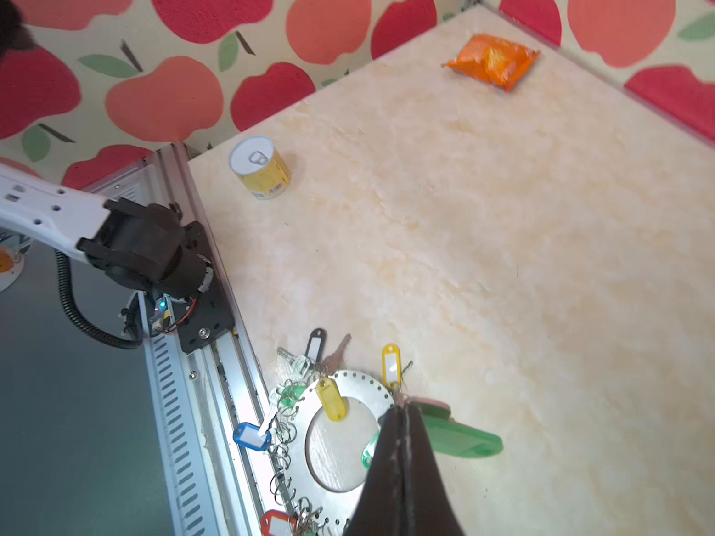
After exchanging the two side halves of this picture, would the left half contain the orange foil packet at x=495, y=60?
Yes.
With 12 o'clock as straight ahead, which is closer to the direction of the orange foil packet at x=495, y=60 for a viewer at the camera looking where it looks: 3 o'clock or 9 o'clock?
3 o'clock.
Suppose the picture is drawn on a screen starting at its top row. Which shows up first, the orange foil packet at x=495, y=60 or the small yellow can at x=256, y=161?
The orange foil packet.
